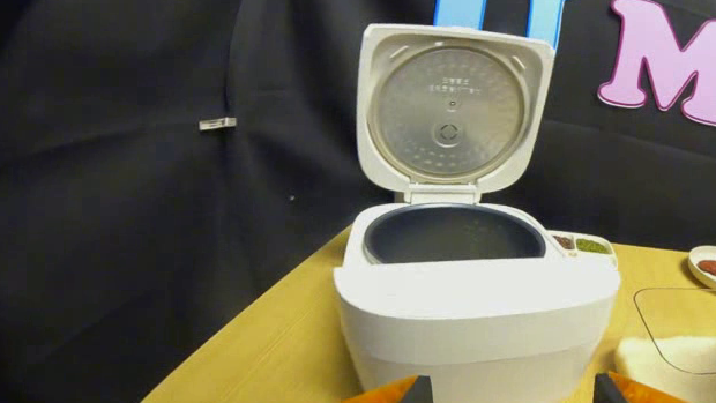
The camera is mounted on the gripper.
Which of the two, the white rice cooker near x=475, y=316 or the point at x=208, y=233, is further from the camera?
point at x=208, y=233
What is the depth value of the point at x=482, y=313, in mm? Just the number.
212
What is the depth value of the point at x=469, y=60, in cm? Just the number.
40.1
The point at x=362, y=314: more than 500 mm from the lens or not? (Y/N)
N
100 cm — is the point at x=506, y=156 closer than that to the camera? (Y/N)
Y
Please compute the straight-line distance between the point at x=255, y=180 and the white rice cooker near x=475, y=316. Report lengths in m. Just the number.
0.806
